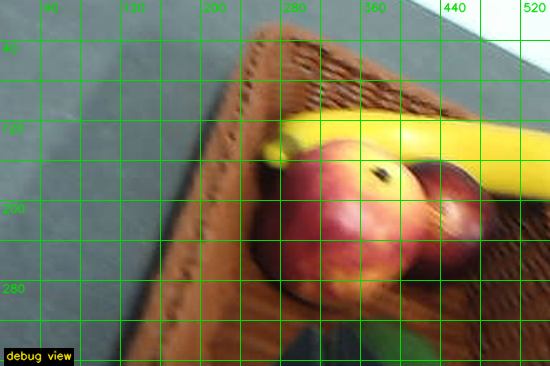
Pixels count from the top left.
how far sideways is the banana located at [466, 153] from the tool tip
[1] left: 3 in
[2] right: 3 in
[2] right: 3 in
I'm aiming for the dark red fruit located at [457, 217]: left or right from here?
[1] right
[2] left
[1] right
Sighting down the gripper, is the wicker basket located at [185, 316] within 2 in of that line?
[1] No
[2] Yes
[1] No
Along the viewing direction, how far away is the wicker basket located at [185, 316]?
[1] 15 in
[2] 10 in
[2] 10 in
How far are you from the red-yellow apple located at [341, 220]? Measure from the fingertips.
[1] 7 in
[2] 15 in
[1] 7 in
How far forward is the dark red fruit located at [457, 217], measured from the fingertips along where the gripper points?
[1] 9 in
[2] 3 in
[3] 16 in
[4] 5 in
[1] 9 in
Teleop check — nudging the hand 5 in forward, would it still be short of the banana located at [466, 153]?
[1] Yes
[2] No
[1] Yes
